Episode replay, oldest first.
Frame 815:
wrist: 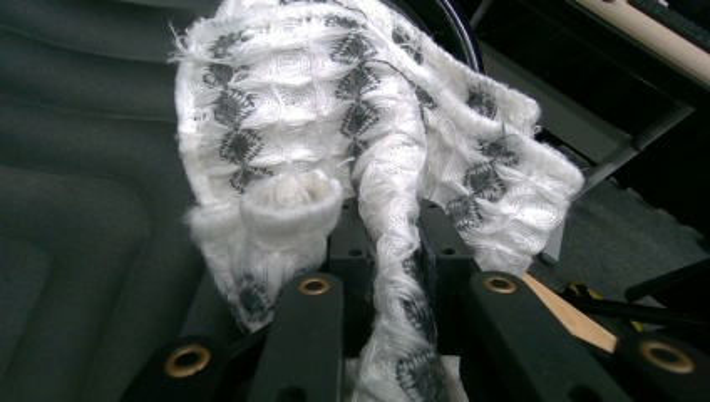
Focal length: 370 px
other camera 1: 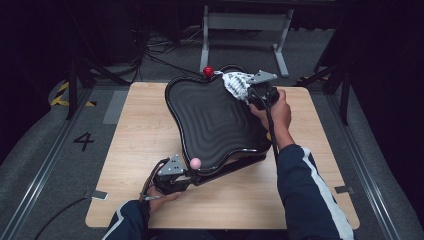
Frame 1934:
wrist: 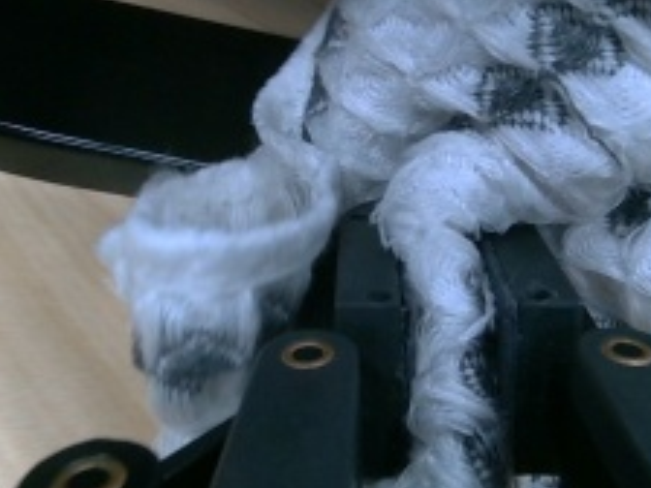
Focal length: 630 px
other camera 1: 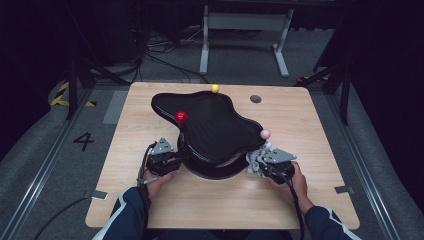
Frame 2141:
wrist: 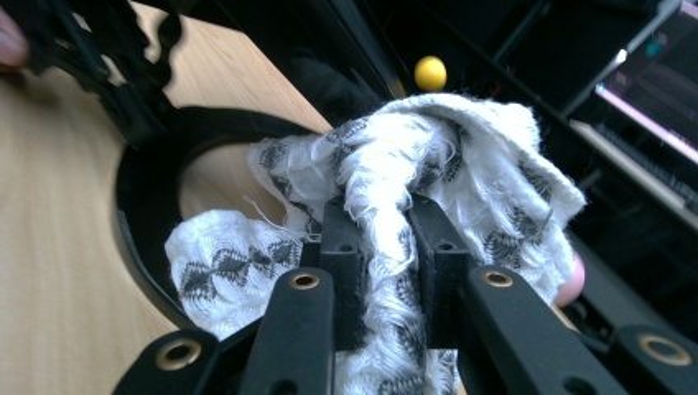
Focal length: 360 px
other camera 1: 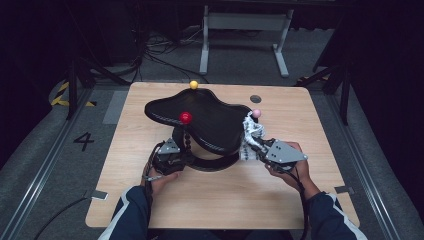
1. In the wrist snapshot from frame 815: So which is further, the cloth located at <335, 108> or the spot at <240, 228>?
cloth located at <335, 108>
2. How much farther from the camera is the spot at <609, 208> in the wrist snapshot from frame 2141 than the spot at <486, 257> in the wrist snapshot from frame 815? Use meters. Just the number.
1.298
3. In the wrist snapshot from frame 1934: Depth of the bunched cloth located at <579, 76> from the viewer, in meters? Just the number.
0.077
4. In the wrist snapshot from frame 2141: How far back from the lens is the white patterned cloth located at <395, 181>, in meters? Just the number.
0.093
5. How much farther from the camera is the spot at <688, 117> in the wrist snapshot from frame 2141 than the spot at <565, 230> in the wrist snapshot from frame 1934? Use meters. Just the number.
1.106
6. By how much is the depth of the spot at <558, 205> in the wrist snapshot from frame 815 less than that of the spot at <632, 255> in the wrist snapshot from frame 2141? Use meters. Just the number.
1.275
